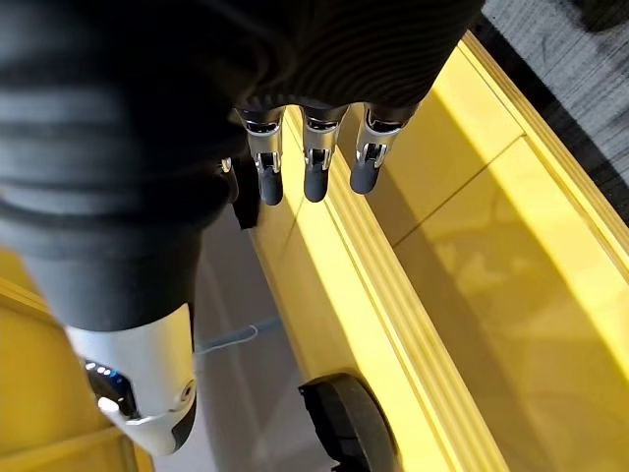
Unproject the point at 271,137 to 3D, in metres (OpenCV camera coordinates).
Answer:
(-0.013, -0.053, 0.145)

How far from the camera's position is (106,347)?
63 mm

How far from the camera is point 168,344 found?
6.8 cm

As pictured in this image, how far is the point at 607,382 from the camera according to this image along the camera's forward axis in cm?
40.8

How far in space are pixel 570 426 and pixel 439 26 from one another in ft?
2.133

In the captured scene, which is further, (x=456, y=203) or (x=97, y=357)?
(x=456, y=203)

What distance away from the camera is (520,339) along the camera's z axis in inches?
19.94

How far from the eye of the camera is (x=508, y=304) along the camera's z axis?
0.503 meters

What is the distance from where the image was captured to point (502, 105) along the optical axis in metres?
0.422

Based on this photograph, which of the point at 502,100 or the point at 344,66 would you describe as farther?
the point at 502,100

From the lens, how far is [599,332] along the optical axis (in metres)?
0.396

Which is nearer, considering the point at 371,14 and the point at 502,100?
the point at 371,14

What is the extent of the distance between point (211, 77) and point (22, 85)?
26mm

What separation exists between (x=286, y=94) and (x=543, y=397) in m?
0.645

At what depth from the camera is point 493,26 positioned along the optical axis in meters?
0.578

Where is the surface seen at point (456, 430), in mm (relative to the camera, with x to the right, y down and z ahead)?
(107, 122, 212)

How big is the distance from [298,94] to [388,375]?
0.765ft

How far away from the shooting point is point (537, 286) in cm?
45.0

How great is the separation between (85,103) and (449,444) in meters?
0.258

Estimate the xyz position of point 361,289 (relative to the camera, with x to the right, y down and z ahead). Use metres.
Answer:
(0.052, 0.032, 0.260)

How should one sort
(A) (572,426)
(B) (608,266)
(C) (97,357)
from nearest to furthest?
1. (C) (97,357)
2. (B) (608,266)
3. (A) (572,426)

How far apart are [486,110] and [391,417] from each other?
0.425m

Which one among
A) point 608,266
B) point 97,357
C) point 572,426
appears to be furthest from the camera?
point 572,426
